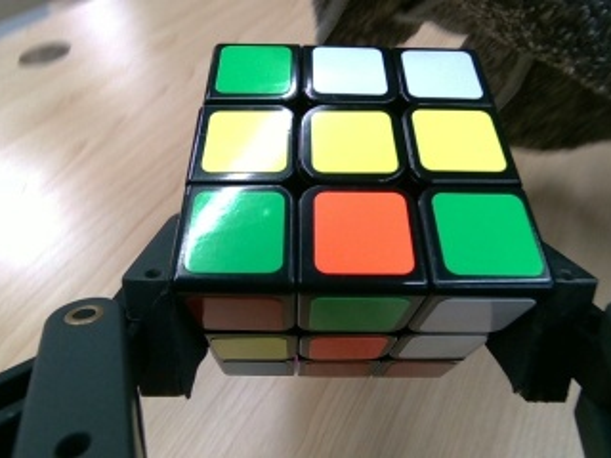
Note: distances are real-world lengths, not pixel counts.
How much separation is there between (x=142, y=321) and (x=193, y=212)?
23 mm

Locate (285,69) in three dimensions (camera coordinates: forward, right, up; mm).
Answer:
(75, -4, 29)

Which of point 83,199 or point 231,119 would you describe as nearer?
point 231,119

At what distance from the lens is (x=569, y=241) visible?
8.38 inches

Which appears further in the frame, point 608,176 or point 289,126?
point 608,176

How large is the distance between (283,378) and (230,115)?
129mm

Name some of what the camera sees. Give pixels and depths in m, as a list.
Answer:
- cube (358, 182): 0.063 m

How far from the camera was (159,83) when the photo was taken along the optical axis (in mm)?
343

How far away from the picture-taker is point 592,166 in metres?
0.250

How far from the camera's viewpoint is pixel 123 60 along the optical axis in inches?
14.90

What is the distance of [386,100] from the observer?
0.072 meters

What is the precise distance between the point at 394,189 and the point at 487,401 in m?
0.135

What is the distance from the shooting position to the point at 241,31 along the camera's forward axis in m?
0.405

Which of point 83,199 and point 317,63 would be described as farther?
point 83,199

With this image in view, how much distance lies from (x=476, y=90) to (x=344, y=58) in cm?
2.4

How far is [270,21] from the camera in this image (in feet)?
1.370

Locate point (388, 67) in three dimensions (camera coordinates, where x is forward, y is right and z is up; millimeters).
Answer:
(76, 15, 30)

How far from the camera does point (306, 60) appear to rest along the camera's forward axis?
7.7cm
